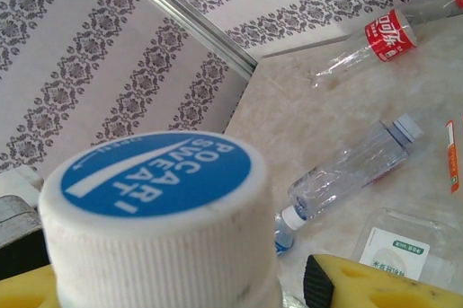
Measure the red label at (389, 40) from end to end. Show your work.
Physical size: about 5.9 cm
Opposite edges: (377, 19), (397, 55)
Size in pixels = sqrt((397 - 377)^2 + (55 - 19)^2) = 41 px
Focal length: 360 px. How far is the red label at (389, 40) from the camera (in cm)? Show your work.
Distance = focal length * physical size / size in pixels = 360 * 5.9 / 41 = 51.8 cm
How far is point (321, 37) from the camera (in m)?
0.687
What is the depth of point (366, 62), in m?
0.549
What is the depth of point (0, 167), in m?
0.645
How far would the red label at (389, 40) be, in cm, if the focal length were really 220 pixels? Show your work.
Distance = focal length * physical size / size in pixels = 220 * 5.9 / 41 = 31.7 cm
